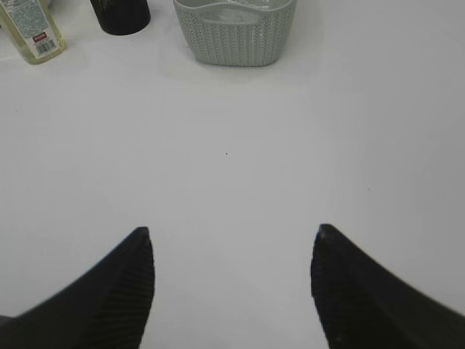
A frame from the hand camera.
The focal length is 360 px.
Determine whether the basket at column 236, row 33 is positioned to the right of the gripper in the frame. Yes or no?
Yes.

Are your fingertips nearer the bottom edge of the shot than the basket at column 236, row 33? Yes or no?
Yes.

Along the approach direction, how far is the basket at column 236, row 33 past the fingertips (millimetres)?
352 mm.

